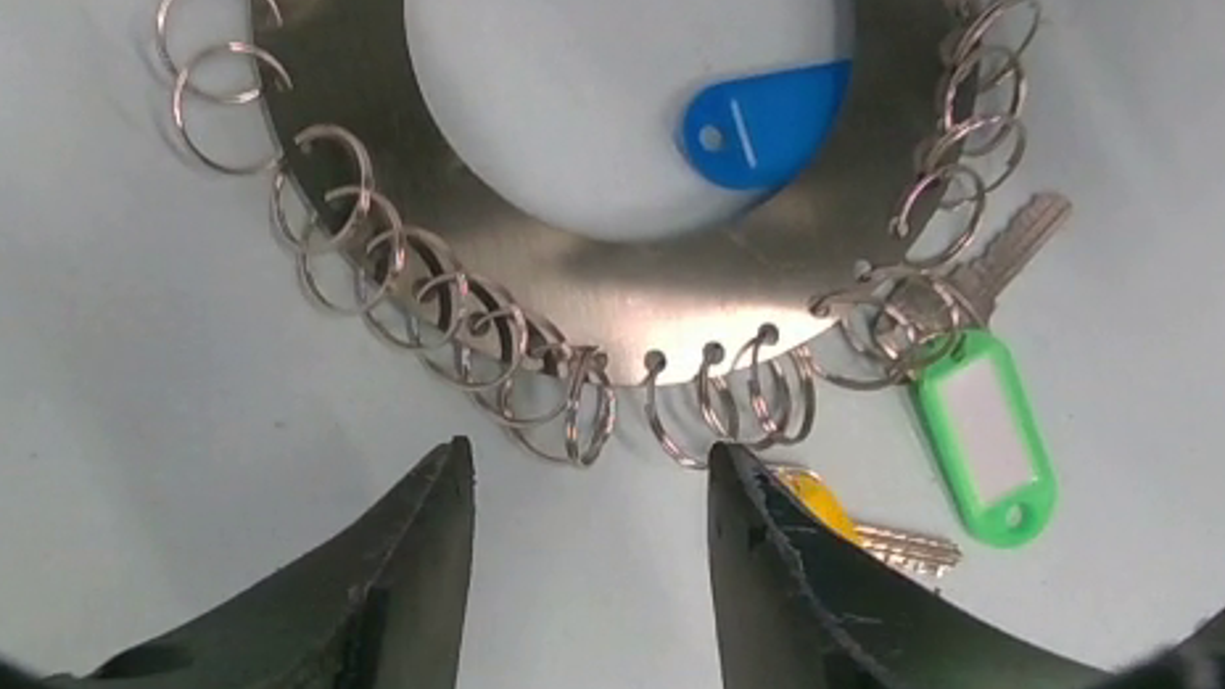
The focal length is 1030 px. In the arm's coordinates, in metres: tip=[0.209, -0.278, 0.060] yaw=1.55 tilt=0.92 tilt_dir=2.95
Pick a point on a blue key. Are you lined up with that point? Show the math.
Blue key: pixel (761, 130)
Spot straight below the gripper: (532, 443)
Offset right in the image ≈ 0.046 m
Offset up in the image ≈ 0.061 m
Image right, in the arm's axes = (cos(yaw), sin(yaw)) = (cos(1.55), sin(1.55)) = (0.021, 1.000)
Image up, in the arm's axes = (-sin(yaw), cos(yaw)) = (-1.000, 0.021)
Move = offset right * image right + offset up * image up = 0.046 * (0.021, 1.000) + 0.061 * (-1.000, 0.021) = (-0.060, 0.047) m
Goal = tip + move = (0.209, -0.278) + (-0.060, 0.047) = (0.149, -0.231) m
Length of the move = sqrt((-0.060)^2 + 0.047^2) = 0.076 m
Lined up (within 0.02 m)? 0.076 >= 0.02, so no
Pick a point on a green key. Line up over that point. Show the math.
Green key: pixel (986, 442)
Spot straight below the gripper: (532, 443)
Offset right in the image ≈ 0.096 m
Offset up in the image ≈ -0.002 m
Image right, in the arm's axes = (cos(yaw), sin(yaw)) = (cos(1.55), sin(1.55)) = (0.021, 1.000)
Image up, in the arm's axes = (-sin(yaw), cos(yaw)) = (-1.000, 0.021)
Move = offset right * image right + offset up * image up = 0.096 * (0.021, 1.000) + (-0.002) * (-1.000, 0.021) = (0.004, 0.096) m
Goal = tip + move = (0.209, -0.278) + (0.004, 0.096) = (0.213, -0.182) m
Length of the move = sqrt(0.004^2 + 0.096^2) = 0.096 m
Lined up already (within 0.02 m)? 0.096 >= 0.02, so no
